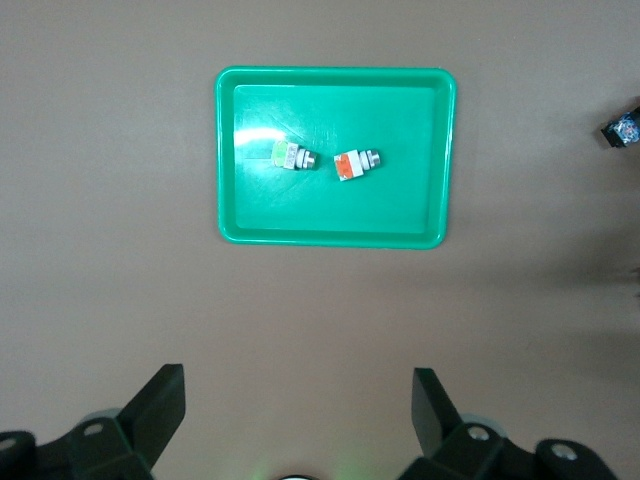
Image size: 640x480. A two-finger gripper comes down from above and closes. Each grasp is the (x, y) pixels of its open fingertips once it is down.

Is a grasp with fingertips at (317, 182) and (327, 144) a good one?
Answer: No

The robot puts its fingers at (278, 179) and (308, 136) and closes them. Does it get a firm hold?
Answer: Yes

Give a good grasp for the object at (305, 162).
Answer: [[290, 176], [298, 137]]

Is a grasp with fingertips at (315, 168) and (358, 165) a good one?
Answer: No

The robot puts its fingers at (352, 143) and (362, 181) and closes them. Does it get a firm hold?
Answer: Yes

